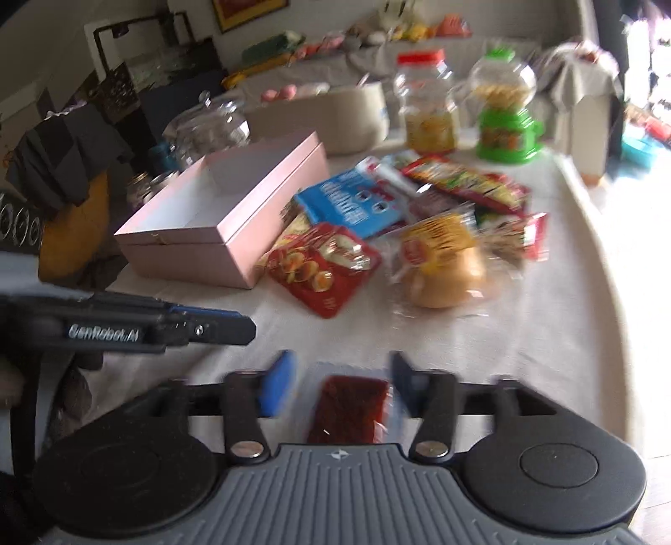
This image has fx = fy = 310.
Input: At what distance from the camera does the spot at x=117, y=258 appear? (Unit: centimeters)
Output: About 157.7 centimeters.
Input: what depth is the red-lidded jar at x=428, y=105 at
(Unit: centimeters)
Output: That's 35.2 centimeters.
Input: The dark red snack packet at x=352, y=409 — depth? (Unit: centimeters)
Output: The camera is 15.5 centimeters from the dark red snack packet at x=352, y=409.
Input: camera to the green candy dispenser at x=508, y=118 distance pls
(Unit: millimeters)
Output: 310 millimeters.
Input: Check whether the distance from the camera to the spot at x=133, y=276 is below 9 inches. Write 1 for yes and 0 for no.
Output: 0
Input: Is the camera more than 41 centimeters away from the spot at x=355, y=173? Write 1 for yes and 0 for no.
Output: 0
